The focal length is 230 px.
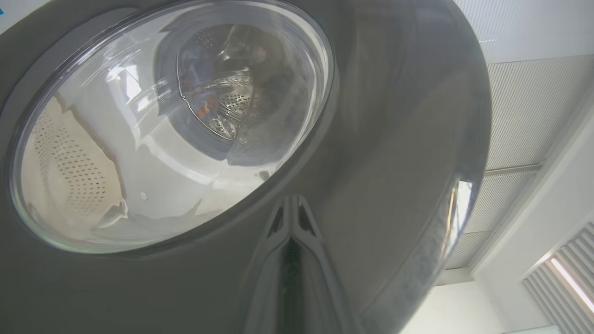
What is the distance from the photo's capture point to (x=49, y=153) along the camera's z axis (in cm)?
41.3

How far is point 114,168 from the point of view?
0.452 metres

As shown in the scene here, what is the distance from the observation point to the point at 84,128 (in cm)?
42.3

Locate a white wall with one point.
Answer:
(538, 186)
